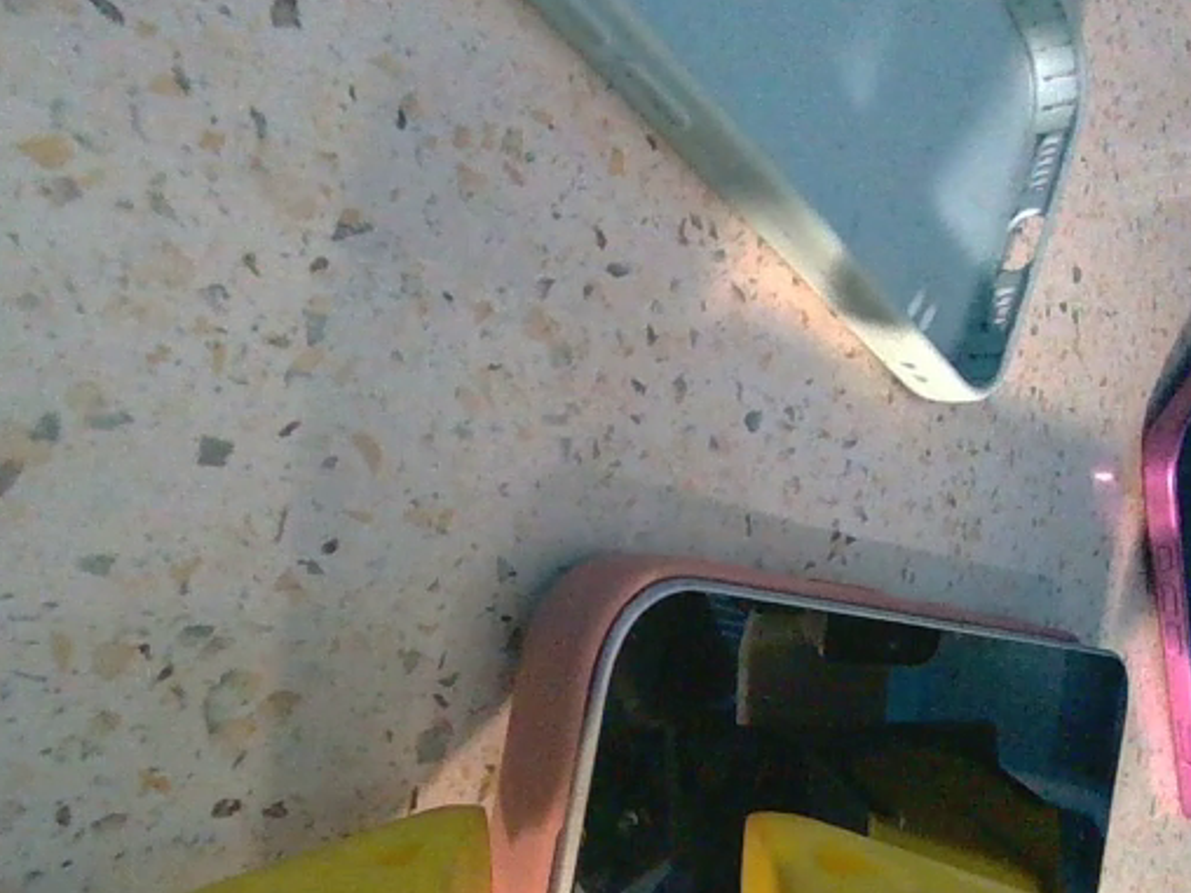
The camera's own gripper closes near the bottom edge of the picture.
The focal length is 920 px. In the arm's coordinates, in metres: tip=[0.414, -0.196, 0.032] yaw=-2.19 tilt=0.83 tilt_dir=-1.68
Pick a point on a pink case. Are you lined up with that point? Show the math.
Pink case: pixel (556, 669)
Where the gripper would land if lowered vertically: (596, 852)
Offset right in the image ≈ 0.000 m
Offset up in the image ≈ 0.019 m
Image right, in the arm's axes = (cos(yaw), sin(yaw)) = (cos(-2.19), sin(-2.19)) = (-0.580, -0.814)
Image up, in the arm's axes = (-sin(yaw), cos(yaw)) = (0.814, -0.580)
Move = offset right × image right + offset up × image up = 0.000 × (-0.580, -0.814) + 0.019 × (0.814, -0.580) = (0.015, -0.011) m
Goal = tip + move = (0.414, -0.196) + (0.015, -0.011) = (0.429, -0.207) m
Length of the move = √(0.015² + (-0.011)²) = 0.019 m
Lined up (within 0.02 m)? 0.019 < 0.02, so yes
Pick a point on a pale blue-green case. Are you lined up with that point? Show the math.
Pale blue-green case: pixel (861, 153)
Where the gripper would land if lowered vertically: (596, 852)
Offset right in the image ≈ 0.063 m
Offset up in the image ≈ 0.085 m
Image right, in the arm's axes = (cos(yaw), sin(yaw)) = (cos(-2.19), sin(-2.19)) = (-0.580, -0.814)
Image up, in the arm's axes = (-sin(yaw), cos(yaw)) = (0.814, -0.580)
Move = offset right × image right + offset up × image up = 0.063 × (-0.580, -0.814) + 0.085 × (0.814, -0.580) = (0.033, -0.101) m
Goal = tip + move = (0.414, -0.196) + (0.033, -0.101) = (0.447, -0.297) m
Length of the move = √(0.033² + (-0.101)²) = 0.106 m
Lined up (within 0.02 m)? 0.106 ≥ 0.02, so no
